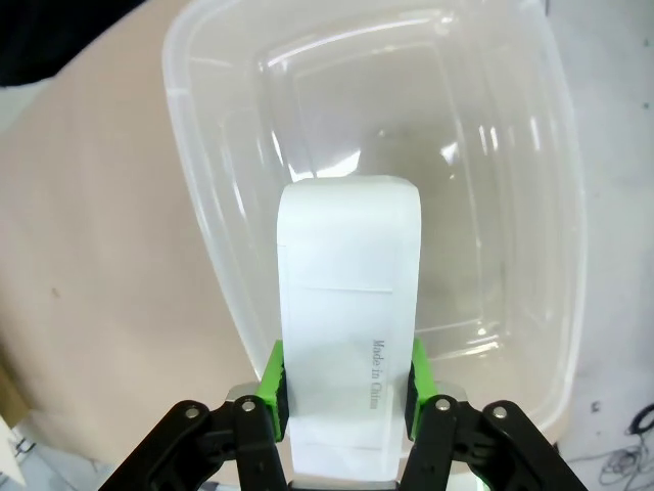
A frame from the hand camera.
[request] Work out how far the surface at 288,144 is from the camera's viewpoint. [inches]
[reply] approximately 11.3 inches
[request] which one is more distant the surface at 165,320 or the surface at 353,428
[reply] the surface at 165,320
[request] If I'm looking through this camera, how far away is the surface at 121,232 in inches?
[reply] approximately 13.8 inches
